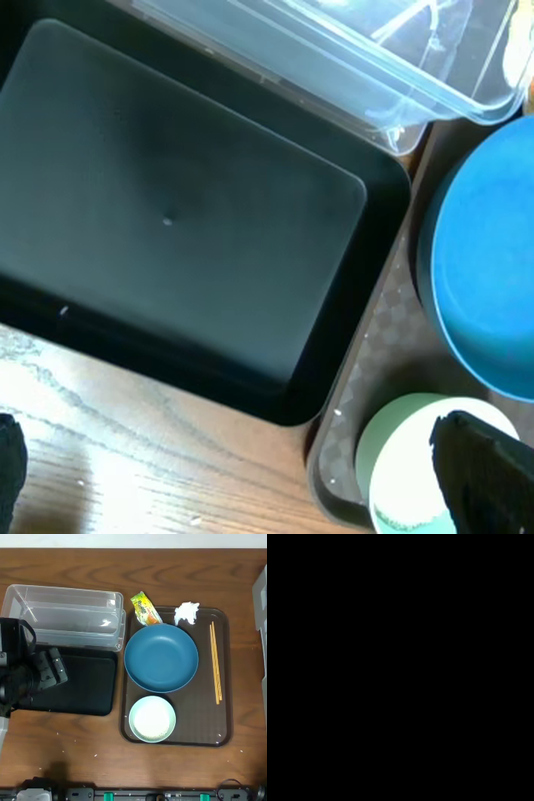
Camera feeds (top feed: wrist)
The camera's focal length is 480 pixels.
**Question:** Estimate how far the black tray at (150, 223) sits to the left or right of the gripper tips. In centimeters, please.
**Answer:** 4.9 cm to the left.

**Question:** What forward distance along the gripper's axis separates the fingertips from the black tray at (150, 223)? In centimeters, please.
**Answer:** 22.6 cm.

